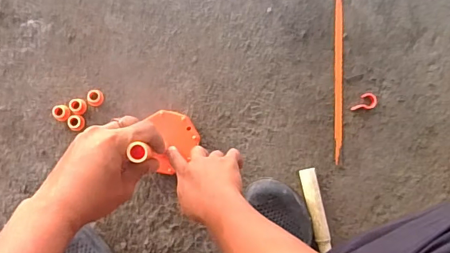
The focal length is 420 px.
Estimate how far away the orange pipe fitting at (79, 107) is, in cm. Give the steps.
Endpoints: (68, 106), (87, 106)
Real size ≈ 3.2 cm
Size in the image = 87 - 68 = 19 px
Distance = focal length * real size / size in the image = 420 * 3.2 / 19 = 70.7 cm
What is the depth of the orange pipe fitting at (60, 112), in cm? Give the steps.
Endpoints: (51, 112), (70, 112)
Real size ≈ 3.2 cm
Size in the image = 70 - 51 = 19 px
Distance = focal length * real size / size in the image = 420 * 3.2 / 19 = 70.7 cm
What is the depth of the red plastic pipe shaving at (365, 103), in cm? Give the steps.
Endpoints: (350, 108), (377, 105)
Real size ≈ 4.5 cm
Size in the image = sqrt((377 - 350)^2 + (108 - 105)^2) = 27 px
Distance = focal length * real size / size in the image = 420 * 4.5 / 27 = 70.0 cm
